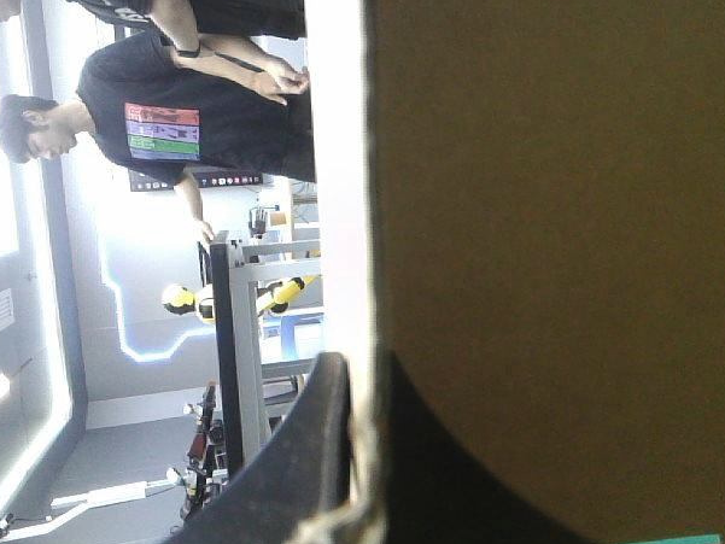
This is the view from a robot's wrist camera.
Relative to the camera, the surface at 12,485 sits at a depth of 4.05 meters.
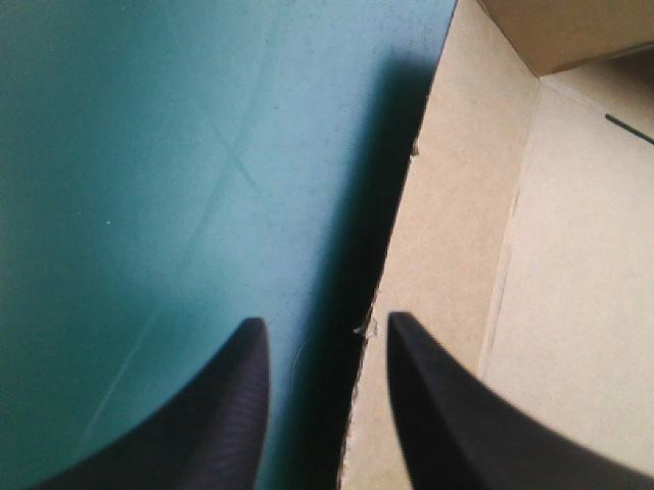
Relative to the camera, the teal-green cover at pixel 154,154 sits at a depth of 0.23 meters.
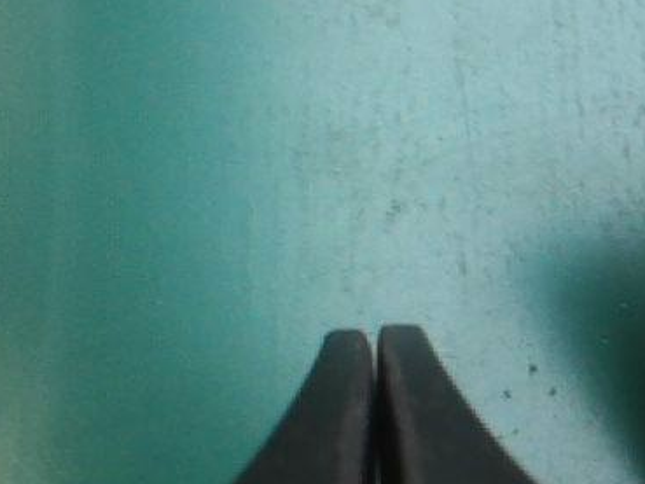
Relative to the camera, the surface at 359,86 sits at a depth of 0.32 meters.
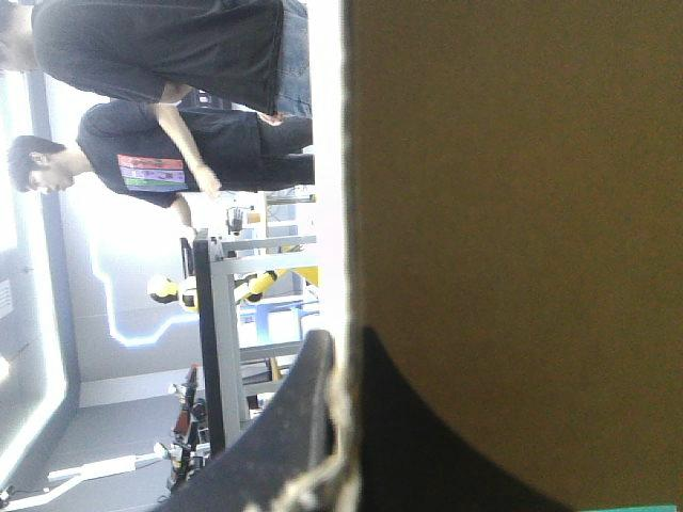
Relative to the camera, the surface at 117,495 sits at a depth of 3.48 meters.
